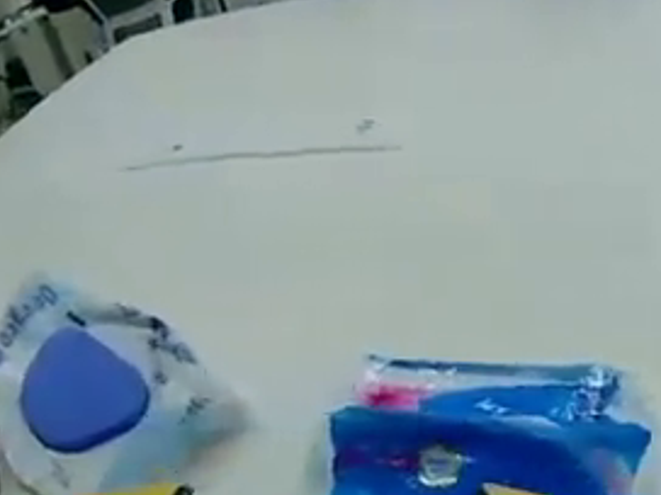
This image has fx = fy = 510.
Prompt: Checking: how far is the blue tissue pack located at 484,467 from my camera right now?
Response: about 18.6 centimetres

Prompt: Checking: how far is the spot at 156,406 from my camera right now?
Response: about 25.8 centimetres

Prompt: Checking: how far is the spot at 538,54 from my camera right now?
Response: about 51.8 centimetres

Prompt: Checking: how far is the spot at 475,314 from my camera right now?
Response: about 27.3 centimetres

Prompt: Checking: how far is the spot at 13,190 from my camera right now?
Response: about 57.2 centimetres

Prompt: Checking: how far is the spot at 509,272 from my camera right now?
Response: about 28.9 centimetres

